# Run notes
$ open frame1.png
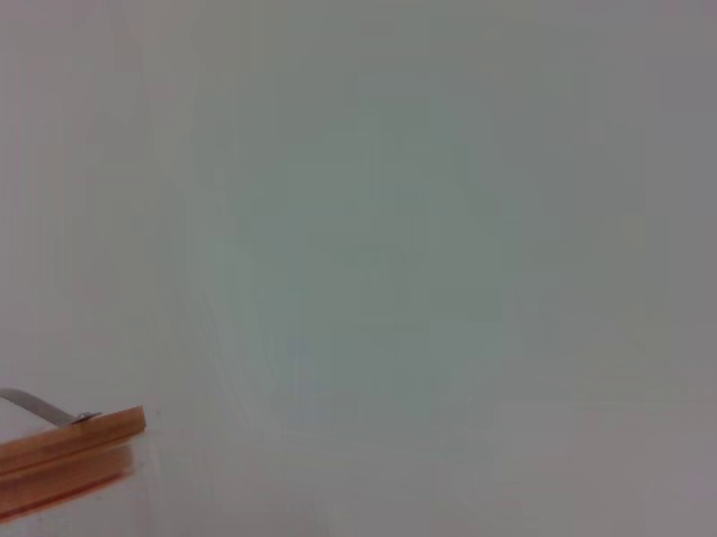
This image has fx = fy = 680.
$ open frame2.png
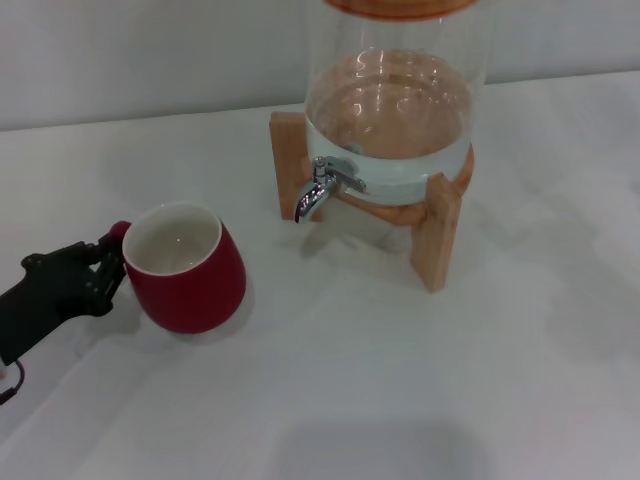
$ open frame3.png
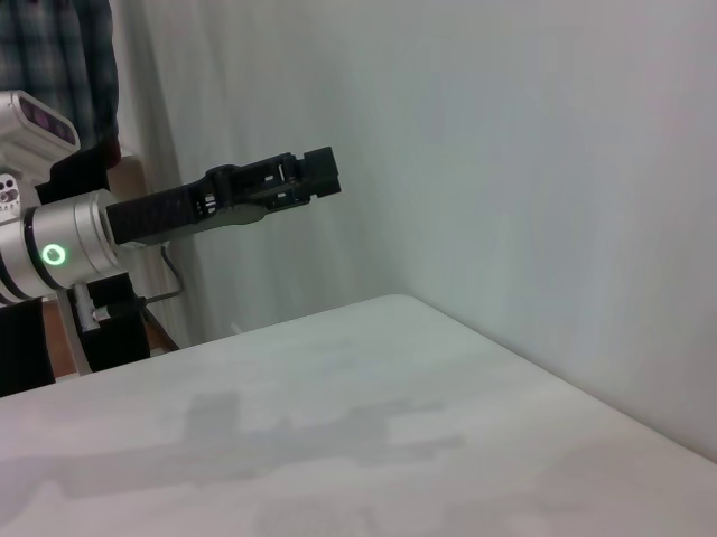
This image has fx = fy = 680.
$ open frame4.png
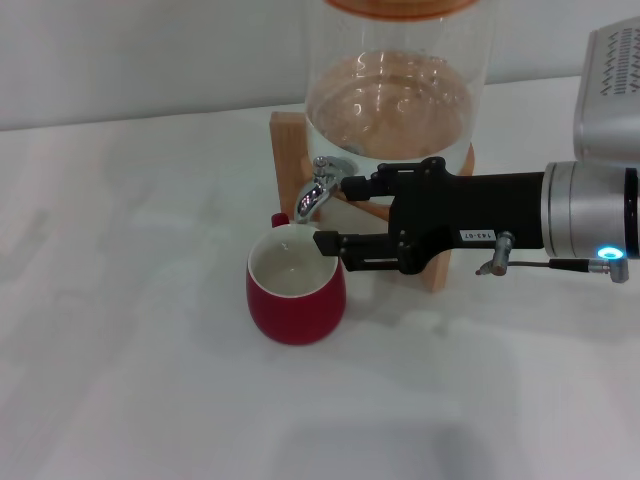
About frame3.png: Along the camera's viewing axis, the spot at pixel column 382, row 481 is 50.1cm out.
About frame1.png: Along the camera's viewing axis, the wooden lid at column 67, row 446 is 32.3cm out.
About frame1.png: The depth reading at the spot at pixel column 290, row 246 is 46.5cm.
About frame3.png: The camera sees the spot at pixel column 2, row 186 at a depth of 41.2cm.
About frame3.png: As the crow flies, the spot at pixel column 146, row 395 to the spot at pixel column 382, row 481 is 30.1cm.
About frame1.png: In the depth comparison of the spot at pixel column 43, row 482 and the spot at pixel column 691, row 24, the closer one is the spot at pixel column 43, row 482.
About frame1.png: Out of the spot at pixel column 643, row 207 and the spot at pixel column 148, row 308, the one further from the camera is the spot at pixel column 148, row 308.
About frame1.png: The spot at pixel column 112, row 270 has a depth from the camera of 50.8cm.
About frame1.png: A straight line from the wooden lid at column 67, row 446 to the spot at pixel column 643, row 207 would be 33.2cm long.
